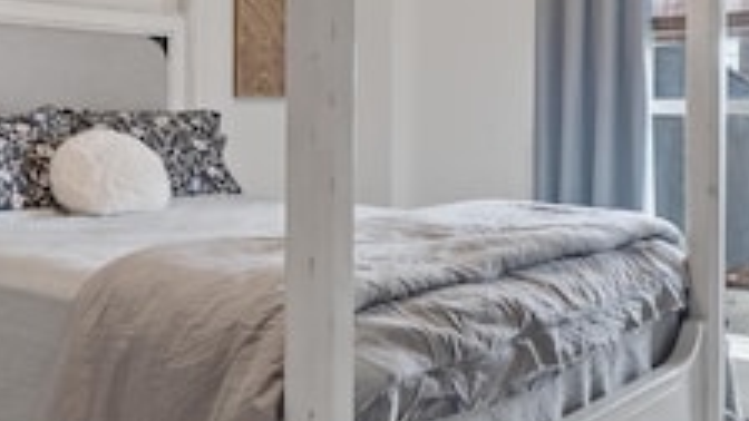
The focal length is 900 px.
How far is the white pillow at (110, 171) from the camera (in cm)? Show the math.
Opposite edges: (48, 174), (168, 175)
Actual span ~ 37.6 cm
Span in pixels = sqrt((168 - 48)**2 + (175 - 174)**2) = 120 px
Distance from the camera = focal length * actual span / span in pixels = 900 * 37.6 / 120 = 282.0 cm
